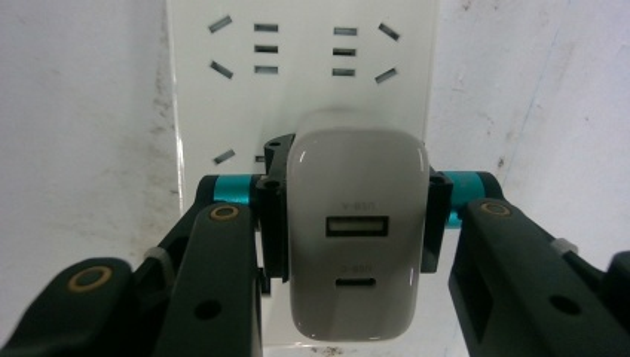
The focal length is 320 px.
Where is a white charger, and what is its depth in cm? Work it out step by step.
Pixel: (354, 246)
Endpoints: (288, 235), (422, 235)
Size in pixels = 422 - 288 = 134 px
Physical size ≈ 3.4 cm
Distance from the camera = focal length · physical size / size in pixels = 320 · 3.4 / 134 = 8.1 cm
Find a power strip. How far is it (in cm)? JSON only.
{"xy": [297, 67], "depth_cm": 10.5}
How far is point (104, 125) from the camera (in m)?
0.133
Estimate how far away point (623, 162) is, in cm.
15.1
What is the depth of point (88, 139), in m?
0.134
